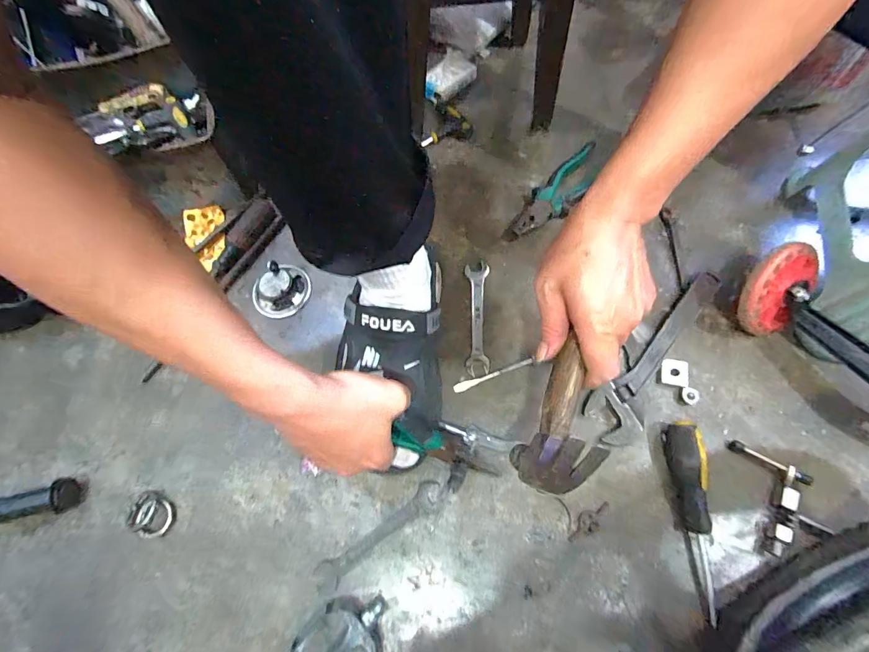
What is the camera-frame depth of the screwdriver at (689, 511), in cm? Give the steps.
Edges: (668, 423), (715, 627)
Actual span across the line of sight ≈ 20.1 cm
Span in pixels = √((715 - 668)² + (627 - 423)²) = 209 px
Focal length ≈ 390 px
Distance = focal length × actual span / span in pixels = 390 × 20.1 / 209 = 37.5 cm
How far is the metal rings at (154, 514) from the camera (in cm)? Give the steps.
Edges: (127, 516), (177, 516)
Actual span across the line of sight ≈ 5.1 cm
Span in pixels = 177 - 127 = 50 px
Distance = focal length × actual span / span in pixels = 390 × 5.1 / 50 = 39.8 cm
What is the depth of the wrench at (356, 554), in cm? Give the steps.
Edges: (317, 587), (445, 485)
Actual span across the line of sight ≈ 16.3 cm
Span in pixels = √((445 - 317)² + (587 - 485)²) = 164 px
Distance = focal length × actual span / span in pixels = 390 × 16.3 / 164 = 38.8 cm
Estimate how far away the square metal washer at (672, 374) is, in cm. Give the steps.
Edges: (659, 375), (689, 375)
Actual span across the line of sight ≈ 3.3 cm
Span in pixels = 689 - 659 = 30 px
Distance = focal length × actual span / span in pixels = 390 × 3.3 / 30 = 42.9 cm
